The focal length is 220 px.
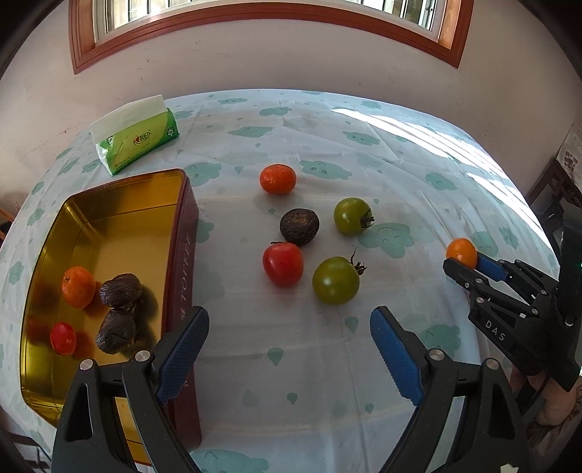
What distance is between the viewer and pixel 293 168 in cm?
27.0

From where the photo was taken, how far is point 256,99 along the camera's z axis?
41.8 centimetres

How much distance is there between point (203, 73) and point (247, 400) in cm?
86.3

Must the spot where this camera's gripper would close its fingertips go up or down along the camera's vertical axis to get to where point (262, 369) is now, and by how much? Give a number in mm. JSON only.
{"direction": "down", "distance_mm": 53}

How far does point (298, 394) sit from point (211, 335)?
7.8cm

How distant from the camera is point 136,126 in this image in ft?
0.796

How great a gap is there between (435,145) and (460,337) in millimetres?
414

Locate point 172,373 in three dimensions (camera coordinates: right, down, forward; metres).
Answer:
(-0.043, 0.046, 0.065)

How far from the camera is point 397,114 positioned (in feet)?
1.497

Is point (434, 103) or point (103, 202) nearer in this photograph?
point (103, 202)

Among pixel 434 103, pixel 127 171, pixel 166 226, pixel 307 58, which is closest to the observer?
pixel 166 226

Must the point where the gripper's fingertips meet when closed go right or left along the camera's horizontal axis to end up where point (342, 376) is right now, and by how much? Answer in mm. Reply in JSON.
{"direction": "right", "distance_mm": 39}

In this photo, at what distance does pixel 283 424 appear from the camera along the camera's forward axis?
0.120m

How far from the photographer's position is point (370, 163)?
0.293 m

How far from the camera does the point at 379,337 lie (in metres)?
0.095

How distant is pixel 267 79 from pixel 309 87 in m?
0.149

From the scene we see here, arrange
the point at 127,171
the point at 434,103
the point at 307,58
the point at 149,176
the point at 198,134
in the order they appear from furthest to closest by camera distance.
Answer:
the point at 434,103, the point at 307,58, the point at 198,134, the point at 127,171, the point at 149,176

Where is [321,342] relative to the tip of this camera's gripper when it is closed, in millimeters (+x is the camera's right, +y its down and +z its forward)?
(24, 37, 26)

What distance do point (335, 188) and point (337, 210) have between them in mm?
64

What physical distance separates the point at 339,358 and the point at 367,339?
0.091 ft

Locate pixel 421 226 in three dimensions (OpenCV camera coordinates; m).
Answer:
(0.156, -0.024, 0.232)

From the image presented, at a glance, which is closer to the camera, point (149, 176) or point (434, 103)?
point (149, 176)

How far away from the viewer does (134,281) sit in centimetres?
15.0

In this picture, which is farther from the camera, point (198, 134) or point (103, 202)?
point (198, 134)

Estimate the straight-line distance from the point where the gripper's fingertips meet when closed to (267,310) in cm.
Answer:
4.4

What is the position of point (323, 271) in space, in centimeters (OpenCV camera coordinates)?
(2.5, 1.7, 15.8)

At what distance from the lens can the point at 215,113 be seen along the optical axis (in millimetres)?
369
